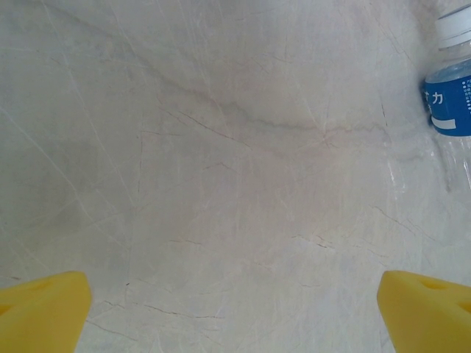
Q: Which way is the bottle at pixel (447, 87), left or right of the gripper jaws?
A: right
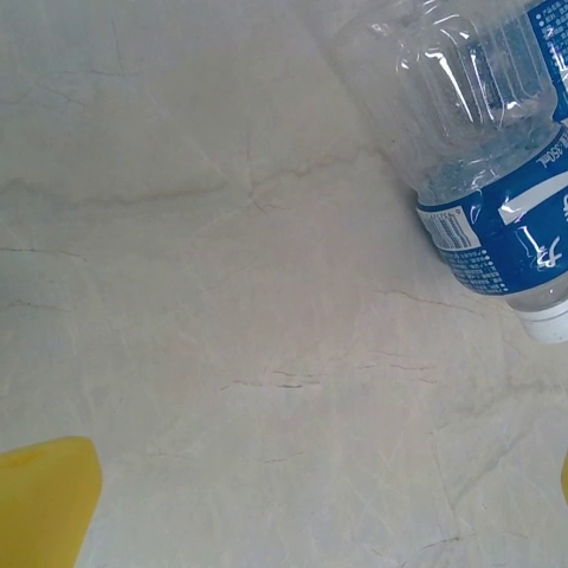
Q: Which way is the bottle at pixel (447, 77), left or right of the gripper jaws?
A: right
